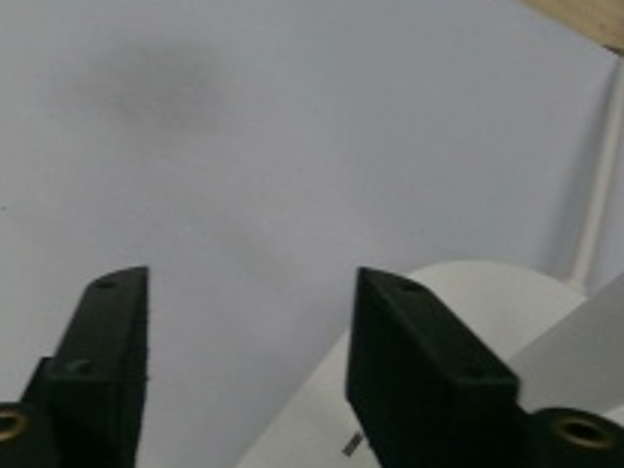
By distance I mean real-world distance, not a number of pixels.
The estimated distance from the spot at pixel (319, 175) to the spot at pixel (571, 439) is 7.8 inches.
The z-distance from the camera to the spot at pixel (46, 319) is 8.3 inches.
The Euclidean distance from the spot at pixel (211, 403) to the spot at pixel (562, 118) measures 7.7 inches.
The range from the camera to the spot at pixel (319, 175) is 10.4 inches.
